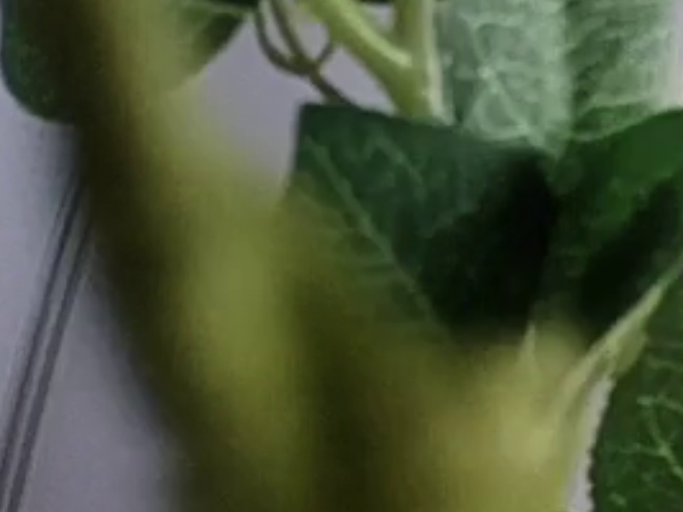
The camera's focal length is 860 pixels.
How far does the camera sit from the spot at 29,262? In metres, please. Roughly is fine. Digits only.

0.82

What's the camera's distance to the spot at 16,344? In metres, please. Roughly is fine. Digits only.

0.84

What distance separates the spot at 49,431 from the camera? In metres, please. Roughly is fine. Digits only.

0.87

